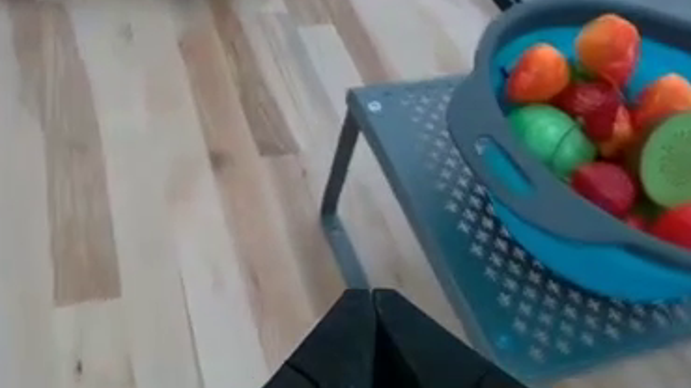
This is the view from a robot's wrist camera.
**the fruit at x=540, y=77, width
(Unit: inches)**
approx. 1.2 in

